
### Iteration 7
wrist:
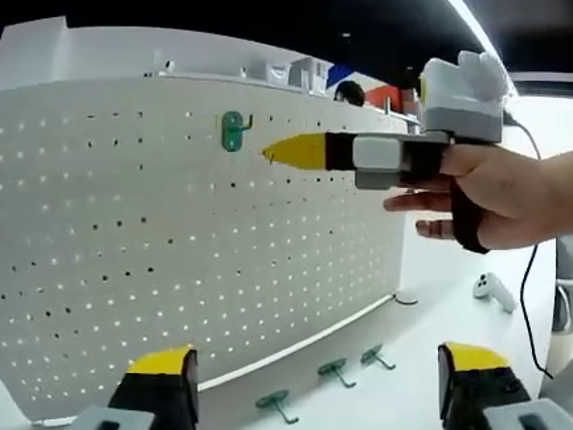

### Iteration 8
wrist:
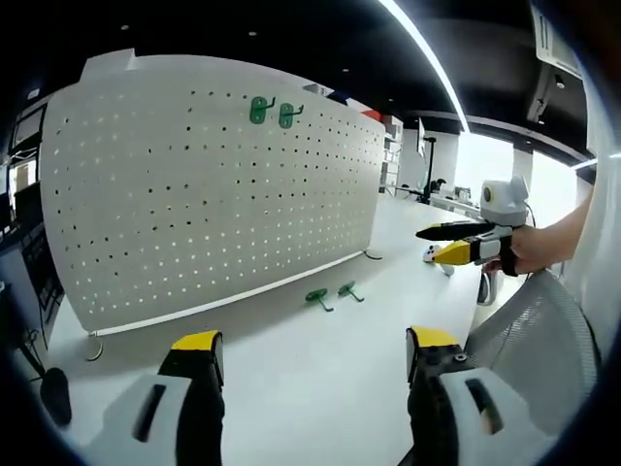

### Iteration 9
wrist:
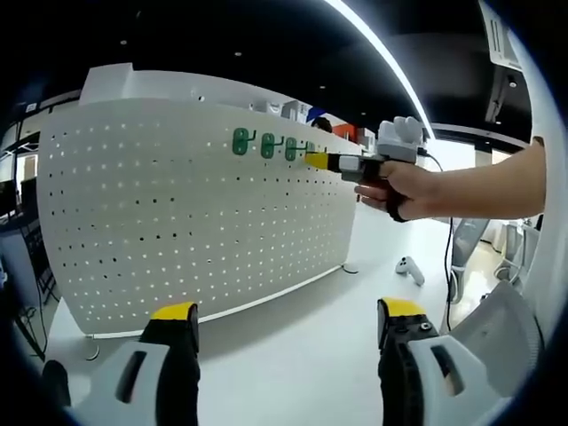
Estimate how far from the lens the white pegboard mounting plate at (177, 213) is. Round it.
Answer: 0.23 metres.
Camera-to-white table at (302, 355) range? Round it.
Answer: 0.24 metres.
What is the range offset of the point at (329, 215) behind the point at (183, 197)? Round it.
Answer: 0.22 metres.
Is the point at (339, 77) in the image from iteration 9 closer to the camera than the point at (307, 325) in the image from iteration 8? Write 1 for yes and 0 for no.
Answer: 0
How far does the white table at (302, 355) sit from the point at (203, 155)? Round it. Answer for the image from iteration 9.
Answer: 0.34 metres.
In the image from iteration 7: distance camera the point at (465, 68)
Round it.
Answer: 0.15 metres.
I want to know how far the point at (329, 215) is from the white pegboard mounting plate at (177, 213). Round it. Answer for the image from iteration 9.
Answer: 0.34 metres.
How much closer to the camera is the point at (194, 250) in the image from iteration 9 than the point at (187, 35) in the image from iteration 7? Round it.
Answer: 2.06 metres.
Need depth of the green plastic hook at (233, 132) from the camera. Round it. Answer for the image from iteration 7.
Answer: 0.30 metres.
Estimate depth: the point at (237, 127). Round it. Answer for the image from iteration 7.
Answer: 0.30 metres.
